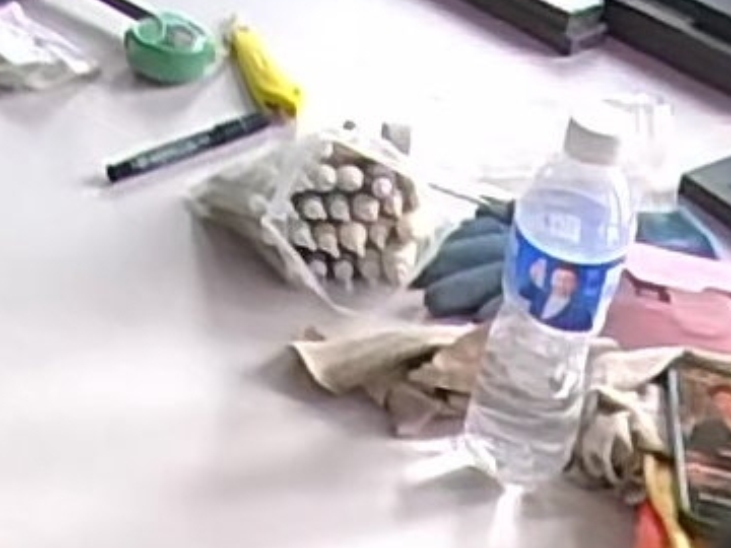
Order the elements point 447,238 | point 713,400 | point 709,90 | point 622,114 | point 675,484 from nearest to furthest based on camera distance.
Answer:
point 675,484
point 713,400
point 447,238
point 622,114
point 709,90

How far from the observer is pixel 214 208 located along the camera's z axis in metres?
0.93

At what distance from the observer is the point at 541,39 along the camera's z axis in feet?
4.11

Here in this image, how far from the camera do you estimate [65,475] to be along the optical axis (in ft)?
2.40

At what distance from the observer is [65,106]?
1.07 meters

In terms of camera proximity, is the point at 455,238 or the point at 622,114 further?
the point at 622,114

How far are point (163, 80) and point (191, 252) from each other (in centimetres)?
24.0

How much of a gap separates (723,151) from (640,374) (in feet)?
1.16

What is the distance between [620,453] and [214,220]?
0.35 meters

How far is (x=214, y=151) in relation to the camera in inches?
40.48

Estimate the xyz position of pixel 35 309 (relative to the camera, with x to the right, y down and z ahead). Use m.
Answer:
(-0.222, 0.024, 0.874)

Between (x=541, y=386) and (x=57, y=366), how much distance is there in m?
0.31

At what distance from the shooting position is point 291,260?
2.867 feet

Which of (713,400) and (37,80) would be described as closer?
(713,400)

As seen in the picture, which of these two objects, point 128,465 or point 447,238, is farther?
point 447,238

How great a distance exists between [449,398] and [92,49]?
52.7 cm

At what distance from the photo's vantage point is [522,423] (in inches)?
30.27

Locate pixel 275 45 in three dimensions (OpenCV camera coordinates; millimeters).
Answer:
(-106, -267, 1530)

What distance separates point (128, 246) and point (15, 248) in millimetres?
81

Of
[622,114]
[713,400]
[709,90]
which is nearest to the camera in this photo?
[713,400]

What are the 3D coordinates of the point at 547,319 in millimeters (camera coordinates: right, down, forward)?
(96, 24, 699)

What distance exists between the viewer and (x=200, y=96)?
3.572ft

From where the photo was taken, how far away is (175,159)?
1.00 metres
